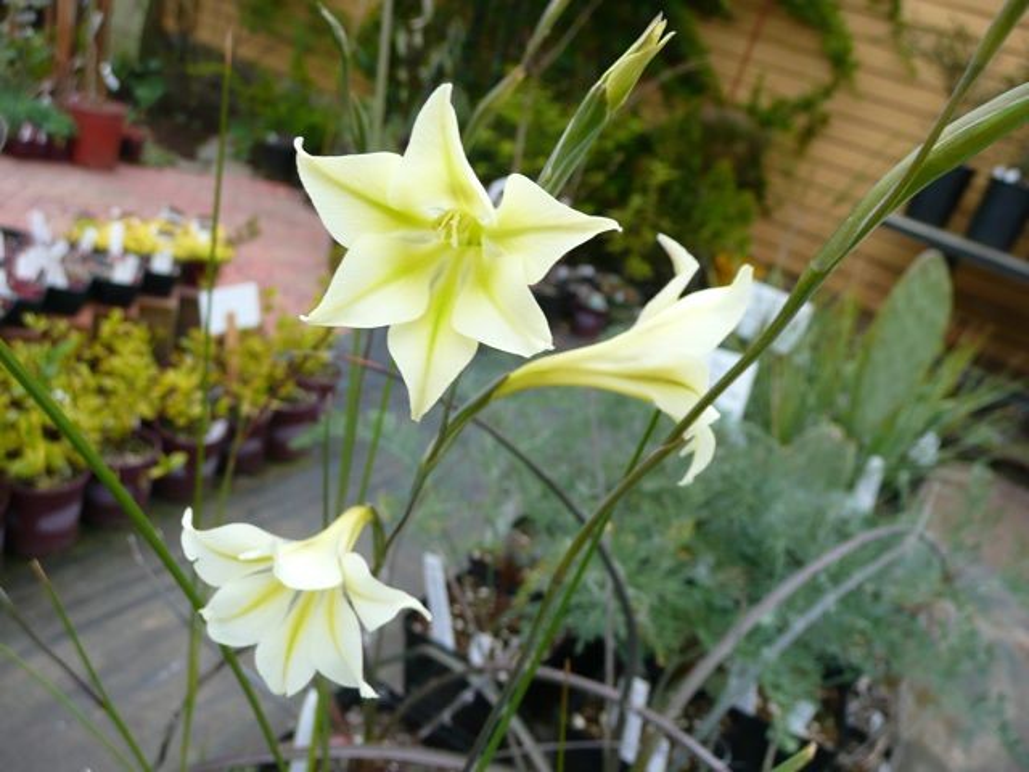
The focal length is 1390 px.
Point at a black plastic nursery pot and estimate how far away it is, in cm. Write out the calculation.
Position in the image: (129, 478)
Edges: (90, 525), (158, 439)
Size in pixels = sqrt((158 - 90)**2 + (525 - 439)**2) = 110 px
Real size ~ 10.9 cm
Depth = focal length * real size / size in pixels = 1390 * 10.9 / 110 = 137.7 cm
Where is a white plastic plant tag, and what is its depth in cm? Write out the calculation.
Position in the image: (438, 600)
Edges: (430, 552), (446, 647)
Size in pixels = sqrt((446 - 430)**2 + (647 - 552)**2) = 96 px
Real size ~ 7.9 cm
Depth = focal length * real size / size in pixels = 1390 * 7.9 / 96 = 114.4 cm
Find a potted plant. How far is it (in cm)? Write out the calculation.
Position in the image: (121, 412)
Edges: (119, 523), (122, 312)
Size in pixels = sqrt((122 - 119)**2 + (523 - 312)**2) = 211 px
Real size ~ 21.6 cm
Depth = focal length * real size / size in pixels = 1390 * 21.6 / 211 = 142.3 cm
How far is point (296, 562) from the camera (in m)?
0.652
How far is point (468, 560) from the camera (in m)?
1.322
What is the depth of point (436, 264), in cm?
64.9
